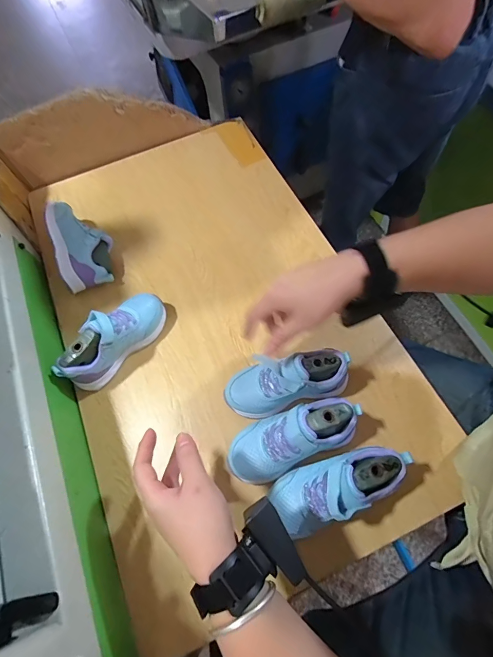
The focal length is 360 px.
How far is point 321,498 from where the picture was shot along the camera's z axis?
0.398m

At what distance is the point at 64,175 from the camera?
0.740m

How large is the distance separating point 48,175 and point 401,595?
90.4 centimetres

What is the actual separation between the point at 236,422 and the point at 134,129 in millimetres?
598

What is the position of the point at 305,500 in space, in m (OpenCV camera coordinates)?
(0.068, 0.196, 0.407)

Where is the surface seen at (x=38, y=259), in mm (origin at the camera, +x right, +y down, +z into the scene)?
(-374, -124, 642)

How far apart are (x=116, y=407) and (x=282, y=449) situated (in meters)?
0.255

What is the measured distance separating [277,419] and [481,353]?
116.2 centimetres

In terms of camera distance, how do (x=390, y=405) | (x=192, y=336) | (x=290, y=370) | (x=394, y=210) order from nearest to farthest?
1. (x=290, y=370)
2. (x=390, y=405)
3. (x=192, y=336)
4. (x=394, y=210)

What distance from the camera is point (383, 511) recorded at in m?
0.442

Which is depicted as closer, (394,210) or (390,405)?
(390,405)

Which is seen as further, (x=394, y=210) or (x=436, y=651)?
(x=394, y=210)

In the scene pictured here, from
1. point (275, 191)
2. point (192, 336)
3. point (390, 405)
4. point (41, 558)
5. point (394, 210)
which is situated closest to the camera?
point (41, 558)

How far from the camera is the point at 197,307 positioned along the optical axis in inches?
23.22

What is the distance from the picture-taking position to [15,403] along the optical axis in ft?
1.308

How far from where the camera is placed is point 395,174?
30.73 inches

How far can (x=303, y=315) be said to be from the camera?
1.289 ft

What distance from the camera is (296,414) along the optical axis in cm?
42.9

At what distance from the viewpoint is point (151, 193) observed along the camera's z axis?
27.68 inches

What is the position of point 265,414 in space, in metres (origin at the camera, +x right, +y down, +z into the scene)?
(0.025, 0.113, 0.467)

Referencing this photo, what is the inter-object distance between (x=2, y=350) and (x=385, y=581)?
1153mm

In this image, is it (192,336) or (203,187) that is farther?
(203,187)

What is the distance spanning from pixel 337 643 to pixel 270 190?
0.661 meters
